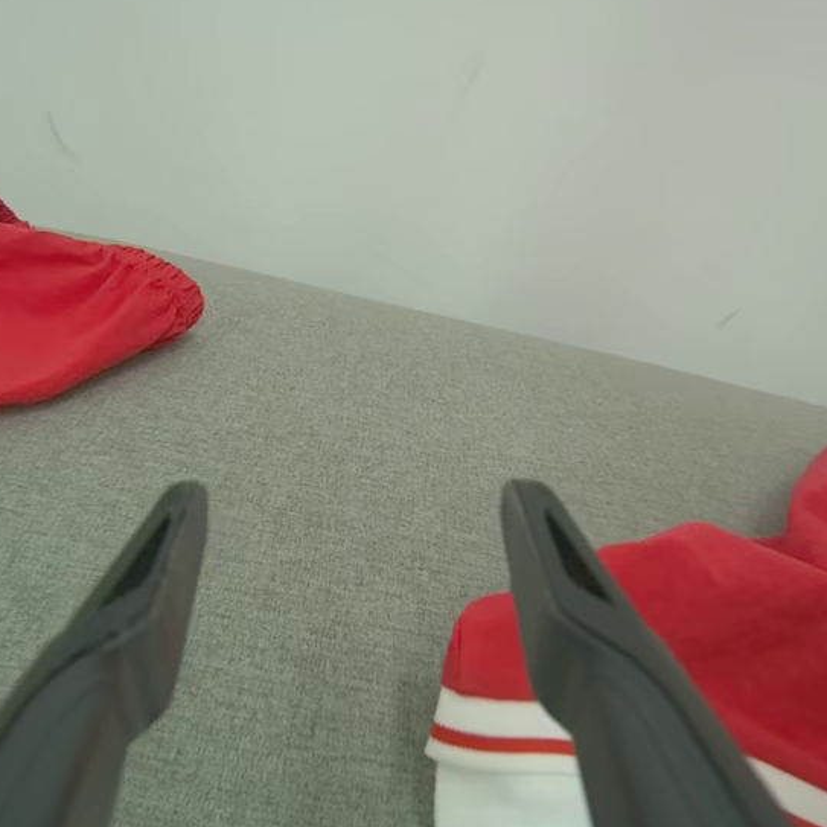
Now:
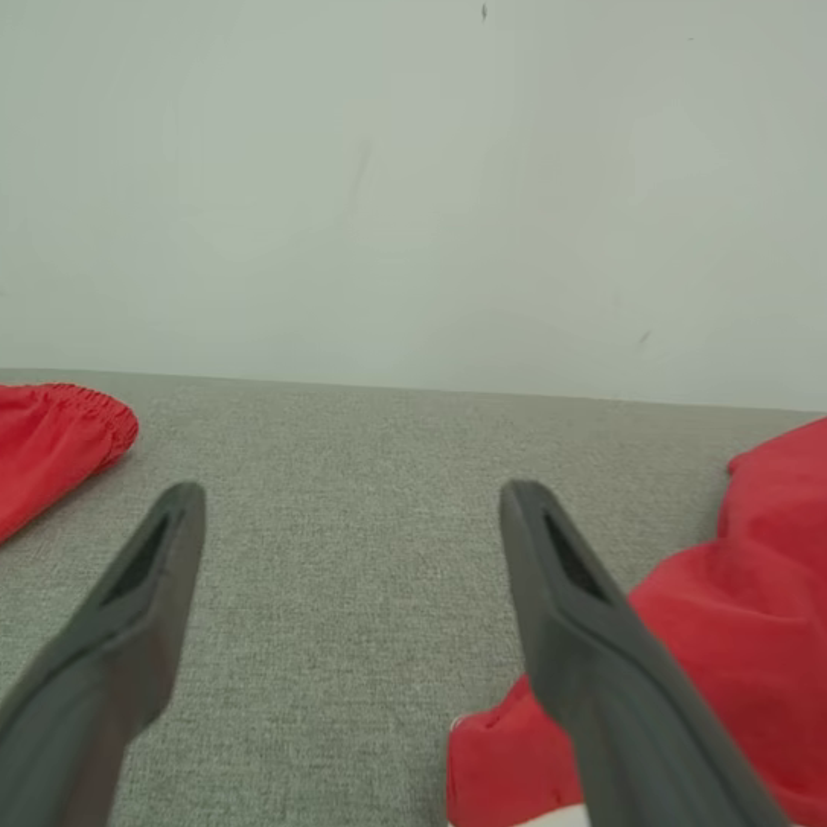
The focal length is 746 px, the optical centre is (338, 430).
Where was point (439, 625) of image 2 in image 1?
[497, 566]
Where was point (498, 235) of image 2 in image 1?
[602, 180]
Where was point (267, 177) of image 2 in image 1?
[369, 75]
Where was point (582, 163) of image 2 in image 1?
[708, 117]
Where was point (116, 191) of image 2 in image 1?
[208, 64]
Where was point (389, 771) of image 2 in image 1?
[429, 708]
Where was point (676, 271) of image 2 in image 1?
[782, 252]
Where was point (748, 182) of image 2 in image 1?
out of view
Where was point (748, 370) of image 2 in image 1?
out of view
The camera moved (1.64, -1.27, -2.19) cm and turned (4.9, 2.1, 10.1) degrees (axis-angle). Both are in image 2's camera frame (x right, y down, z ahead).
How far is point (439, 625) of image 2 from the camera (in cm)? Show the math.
In image 1: (497, 566)
Lens distortion: small
With the camera's turn undone = (497, 566) rotated by (-4.9, -2.1, -10.1) degrees = (498, 603)
Parallax in x = 498 - 439 = 59 px
Pixels from centre = 498 - 338 = 160 px
Depth = (focal length × move right - pixels from centre × move ahead) / parallax = (746 × 1.64 - 160 × (-2.19)) / 59 = (1223.44 - (-350.4)) / 59 = 1573.84 / 59 = 26.7 cm
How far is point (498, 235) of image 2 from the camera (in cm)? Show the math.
In image 1: (602, 180)
Lens distortion: small
With the camera's turn undone = (602, 180) rotated by (-4.9, -2.1, -10.1) degrees = (525, 213)
Parallax in x = 525 - 498 = 27 px
Pixels from centre = 525 - 338 = 187 px
Depth = (focal length × move right - pixels from centre × move ahead) / parallax = (746 × 1.64 - 187 × (-2.19)) / 27 = (1223.44 - (-409.53)) / 27 = 1632.97 / 27 = 60.5 cm
